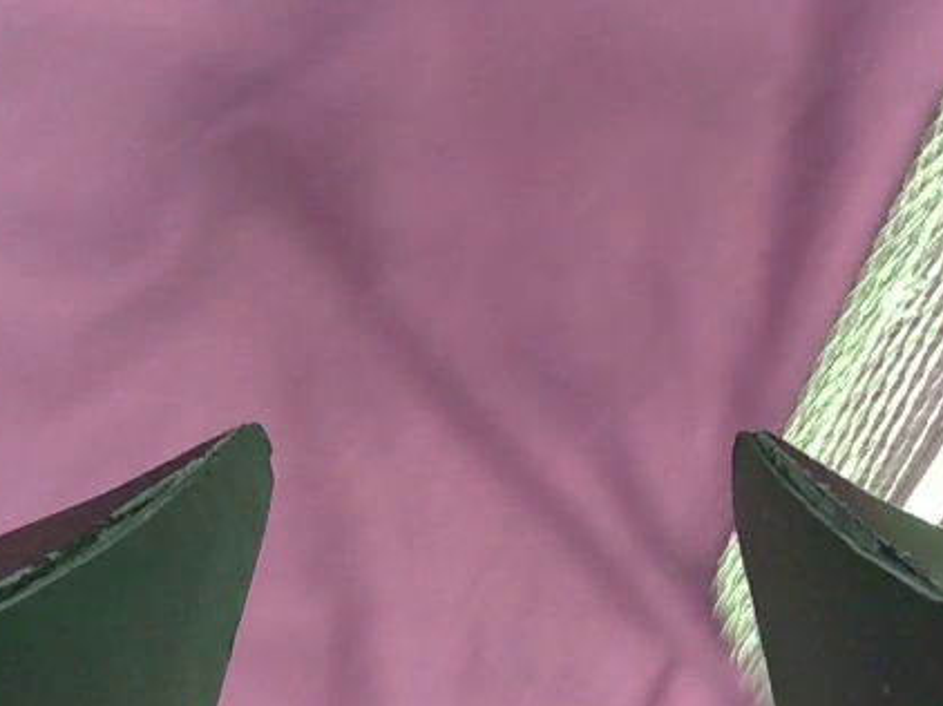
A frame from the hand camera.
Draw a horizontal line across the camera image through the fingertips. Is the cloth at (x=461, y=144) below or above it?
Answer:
The cloth at (x=461, y=144) appears above the fingertips in the camera image.
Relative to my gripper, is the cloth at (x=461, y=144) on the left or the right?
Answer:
I'm going with left.
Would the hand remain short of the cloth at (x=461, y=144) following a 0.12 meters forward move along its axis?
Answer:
no
